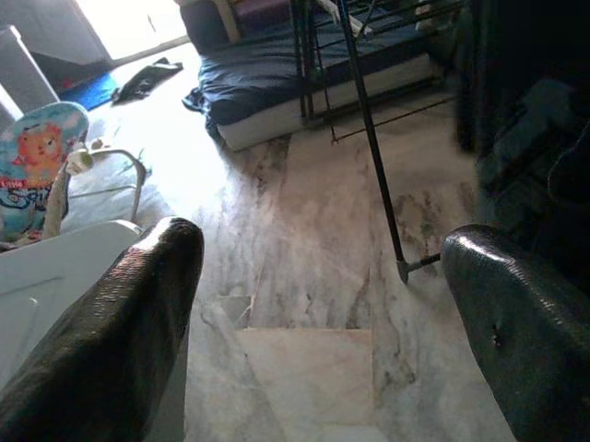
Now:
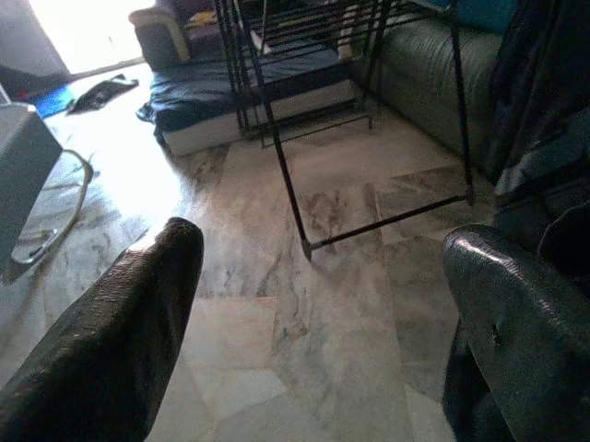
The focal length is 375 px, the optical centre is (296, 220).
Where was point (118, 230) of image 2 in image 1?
hidden
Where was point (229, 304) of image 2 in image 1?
[314, 337]
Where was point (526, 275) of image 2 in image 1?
on the gripper
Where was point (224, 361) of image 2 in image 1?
[318, 413]
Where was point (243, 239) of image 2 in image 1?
[322, 254]
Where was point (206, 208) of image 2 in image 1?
[274, 214]
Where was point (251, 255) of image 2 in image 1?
[333, 274]
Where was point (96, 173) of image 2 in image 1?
[148, 172]
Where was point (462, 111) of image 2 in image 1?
out of view
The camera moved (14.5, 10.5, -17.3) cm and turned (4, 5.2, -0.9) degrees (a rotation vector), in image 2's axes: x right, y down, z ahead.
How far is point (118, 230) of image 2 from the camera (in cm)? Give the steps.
In image 1: hidden, so can't triangulate
Estimated depth: about 132.5 cm
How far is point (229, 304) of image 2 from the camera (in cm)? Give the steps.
In image 1: (314, 337)
Lens distortion: small
Corrected for the turn = (314, 337) rotated by (-4, -5.2, 0.9) degrees = (278, 366)
Shift in y = 366 - 304 = 62 px
Pixels from centre = 366 - 220 = 146 px
Depth = (focal length * move down - pixels from centre * move ahead) / shift = (375 * 10.5 - 146 * (-17.3)) / 62 = (3937.5 - (-2525.8)) / 62 = 6463.3 / 62 = 104.2 cm
